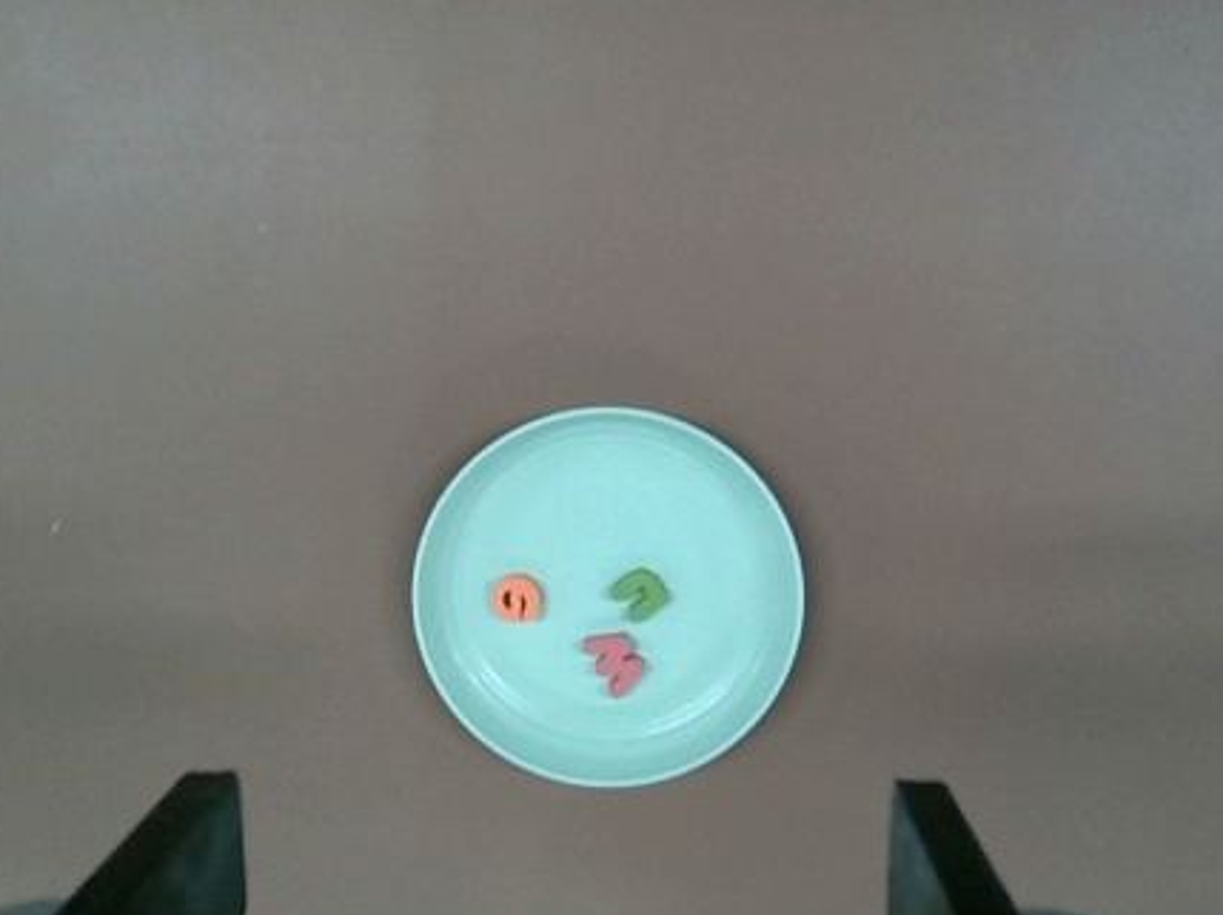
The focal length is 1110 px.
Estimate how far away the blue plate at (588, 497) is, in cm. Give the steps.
Real span ≈ 19.8 cm
Opposite edges: (414, 597), (802, 597)
Apparent span = 802 − 414 = 388 px
Distance = focal length × real span ÷ apparent span = 1110 × 19.8 ÷ 388 = 56.6 cm
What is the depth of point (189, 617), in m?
0.59
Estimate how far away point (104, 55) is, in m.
0.56
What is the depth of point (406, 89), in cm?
55.5
